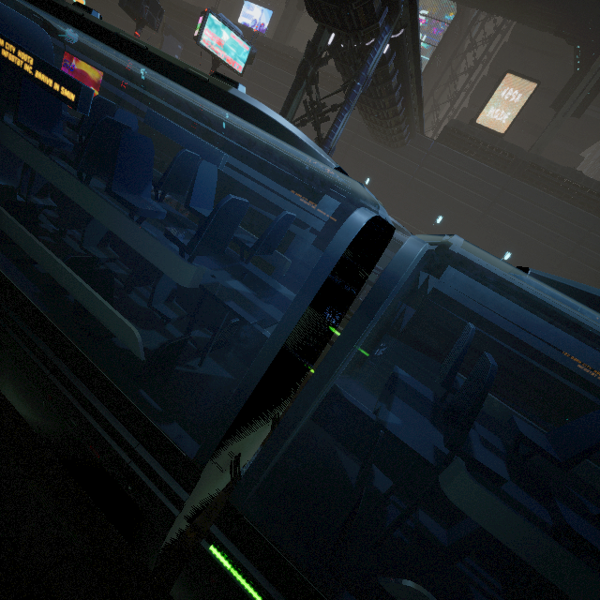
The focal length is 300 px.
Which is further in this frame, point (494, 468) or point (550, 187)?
point (550, 187)

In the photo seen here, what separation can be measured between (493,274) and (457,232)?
4.08 metres

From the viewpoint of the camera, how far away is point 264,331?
17.7ft

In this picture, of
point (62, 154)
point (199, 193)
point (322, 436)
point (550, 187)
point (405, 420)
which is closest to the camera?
point (405, 420)

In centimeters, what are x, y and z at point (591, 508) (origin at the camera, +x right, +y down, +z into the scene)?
(313, 224, 322)

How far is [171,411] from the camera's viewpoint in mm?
3943

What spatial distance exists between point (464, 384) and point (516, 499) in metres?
1.47

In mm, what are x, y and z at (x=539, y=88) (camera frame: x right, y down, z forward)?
(23217, -20491, 29078)

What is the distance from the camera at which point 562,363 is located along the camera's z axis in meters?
21.5

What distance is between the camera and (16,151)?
3.56 metres

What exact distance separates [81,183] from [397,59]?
628 inches

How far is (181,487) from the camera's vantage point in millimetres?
2898

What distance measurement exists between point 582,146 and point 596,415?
38.0 meters

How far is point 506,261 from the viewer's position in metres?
22.1

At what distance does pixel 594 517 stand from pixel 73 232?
900cm

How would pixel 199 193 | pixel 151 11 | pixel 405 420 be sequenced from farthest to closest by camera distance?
pixel 151 11
pixel 199 193
pixel 405 420

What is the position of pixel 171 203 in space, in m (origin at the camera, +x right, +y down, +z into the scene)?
(-6.78, -5.05, 15.77)

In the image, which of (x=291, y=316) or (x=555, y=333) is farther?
(x=555, y=333)

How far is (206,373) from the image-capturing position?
4863 mm

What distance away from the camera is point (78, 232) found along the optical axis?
666cm

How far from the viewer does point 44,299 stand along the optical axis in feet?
11.5

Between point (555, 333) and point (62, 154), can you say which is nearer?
point (62, 154)

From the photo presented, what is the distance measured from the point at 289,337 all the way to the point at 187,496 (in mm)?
1918
